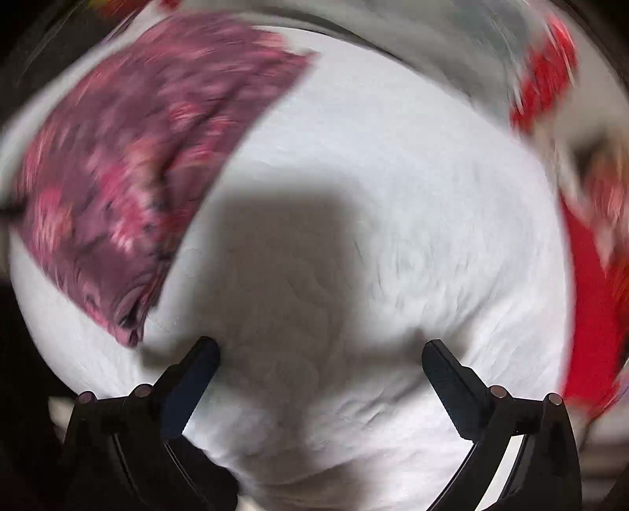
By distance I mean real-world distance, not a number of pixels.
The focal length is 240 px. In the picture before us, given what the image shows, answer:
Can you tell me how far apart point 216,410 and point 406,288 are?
118 millimetres

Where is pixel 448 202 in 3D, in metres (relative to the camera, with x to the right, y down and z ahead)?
(0.091, -0.046, 0.149)

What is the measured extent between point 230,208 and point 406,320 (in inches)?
4.40

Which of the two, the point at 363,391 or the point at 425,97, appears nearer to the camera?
the point at 363,391

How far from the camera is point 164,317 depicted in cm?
10.4

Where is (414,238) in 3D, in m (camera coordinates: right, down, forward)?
(0.056, -0.017, 0.134)

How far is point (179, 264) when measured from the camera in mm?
111

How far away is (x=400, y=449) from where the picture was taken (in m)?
0.10

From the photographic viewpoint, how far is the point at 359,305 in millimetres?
119

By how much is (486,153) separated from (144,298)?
1.011 feet

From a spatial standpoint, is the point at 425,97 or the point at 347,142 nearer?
the point at 347,142

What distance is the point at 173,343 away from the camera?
102 millimetres

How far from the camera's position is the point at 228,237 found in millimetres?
118

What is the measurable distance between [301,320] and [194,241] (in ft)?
0.23

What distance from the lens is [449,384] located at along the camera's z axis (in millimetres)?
80

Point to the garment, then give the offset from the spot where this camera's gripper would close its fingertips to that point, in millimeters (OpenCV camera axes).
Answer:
[130, 157], offset (-97, -92, -44)

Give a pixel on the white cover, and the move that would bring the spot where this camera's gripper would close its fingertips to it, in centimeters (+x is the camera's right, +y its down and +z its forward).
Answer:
(413,197), offset (6.0, -8.2, 1.5)

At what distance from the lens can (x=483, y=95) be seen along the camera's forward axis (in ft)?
0.73

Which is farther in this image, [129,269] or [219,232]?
[219,232]
